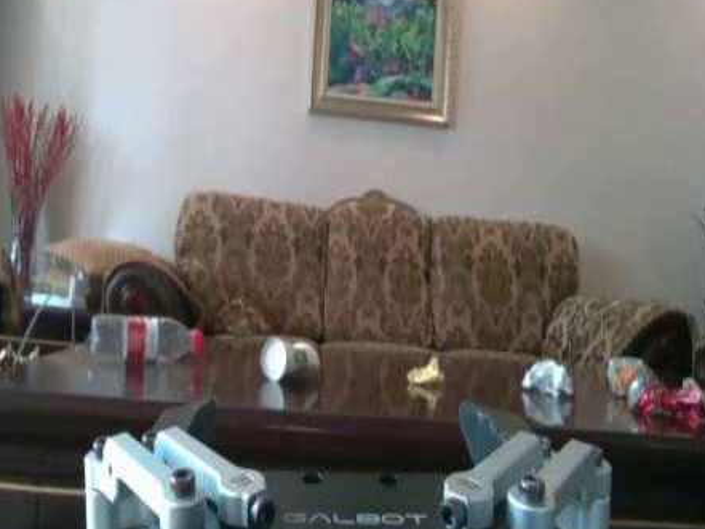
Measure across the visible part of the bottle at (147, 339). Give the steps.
Physical size ≈ 20.7 cm
Edge pixels: (90, 339), (203, 339)
Apparent size = 203 − 90 = 113 px
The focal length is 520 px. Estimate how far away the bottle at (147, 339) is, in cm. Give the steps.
Distance = focal length × physical size ÷ apparent size = 520 × 20.7 ÷ 113 = 95.3 cm
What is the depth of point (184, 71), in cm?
289.9
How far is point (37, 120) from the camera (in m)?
2.829
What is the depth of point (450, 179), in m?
2.924
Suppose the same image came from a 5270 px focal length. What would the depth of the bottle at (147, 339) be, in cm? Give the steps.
Distance = focal length × physical size ÷ apparent size = 5270 × 20.7 ÷ 113 = 965.4 cm
